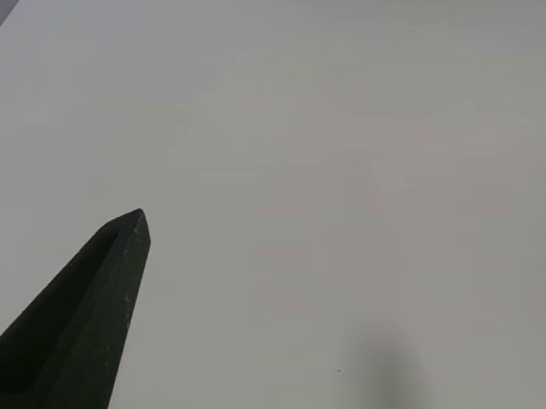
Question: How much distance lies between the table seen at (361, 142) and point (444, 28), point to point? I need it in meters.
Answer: ~0.117 m

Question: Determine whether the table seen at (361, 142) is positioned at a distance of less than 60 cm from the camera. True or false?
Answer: True

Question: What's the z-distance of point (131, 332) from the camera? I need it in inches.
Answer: ~8.4 in

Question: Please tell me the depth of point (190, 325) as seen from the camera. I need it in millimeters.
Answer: ~213 mm

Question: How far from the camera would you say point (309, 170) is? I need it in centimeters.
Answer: ~26.5 cm

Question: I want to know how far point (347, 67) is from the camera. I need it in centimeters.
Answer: ~32.3 cm

